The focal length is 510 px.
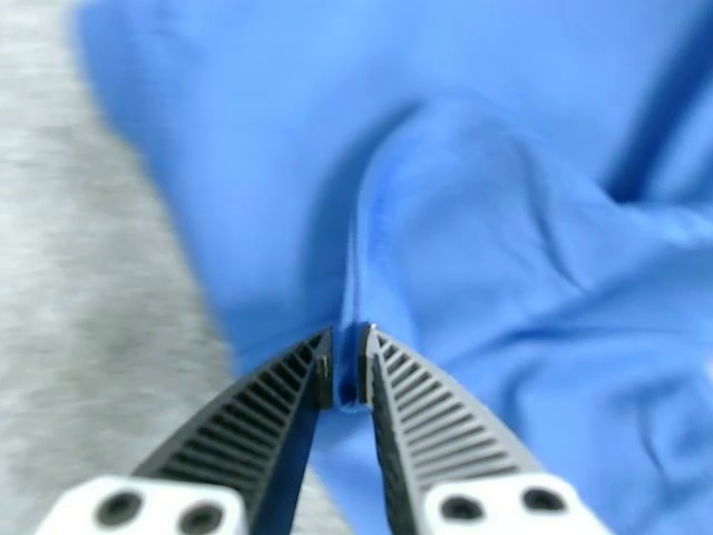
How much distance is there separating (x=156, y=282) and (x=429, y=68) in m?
0.118

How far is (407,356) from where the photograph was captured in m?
0.107

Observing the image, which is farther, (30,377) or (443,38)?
(30,377)

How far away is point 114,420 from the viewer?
19.4cm

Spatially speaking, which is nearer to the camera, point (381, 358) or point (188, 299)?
point (381, 358)

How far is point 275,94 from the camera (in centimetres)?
15.3

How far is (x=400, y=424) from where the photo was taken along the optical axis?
8.9cm

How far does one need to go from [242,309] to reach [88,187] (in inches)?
3.21

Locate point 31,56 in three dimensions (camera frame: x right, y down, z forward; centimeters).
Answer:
(-11.3, -7.4, 18.1)

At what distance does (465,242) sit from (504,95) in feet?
0.141

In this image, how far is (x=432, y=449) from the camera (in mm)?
83

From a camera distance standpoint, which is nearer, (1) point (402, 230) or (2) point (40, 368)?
(1) point (402, 230)

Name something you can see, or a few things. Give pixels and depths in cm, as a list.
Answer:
- blue shirt (469, 222): 14.3 cm

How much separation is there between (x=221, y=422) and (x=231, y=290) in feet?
0.221

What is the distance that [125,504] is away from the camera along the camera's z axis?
0.236 feet

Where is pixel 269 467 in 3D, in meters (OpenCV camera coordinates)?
(-0.013, 0.033, 0.083)

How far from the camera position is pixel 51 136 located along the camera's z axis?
18.5 cm

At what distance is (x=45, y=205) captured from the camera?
0.625 feet
